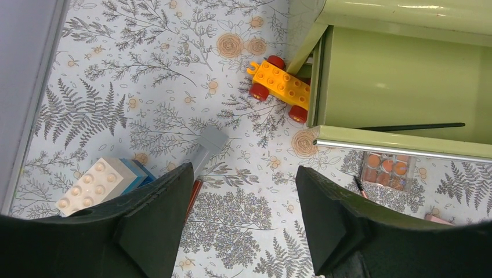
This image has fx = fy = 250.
Input: Suppose the thin dark pencil at column 412, row 126 is pushed on its left side, camera view. Does it slide toward the orange toy car at column 281, row 87?
A) no B) yes
Output: A)
Input: If this photo were flipped top-to-bottom, would the thin dark pencil at column 412, row 126 be to the right or left of the orange toy car at column 281, row 87?
A) left B) right
Output: B)
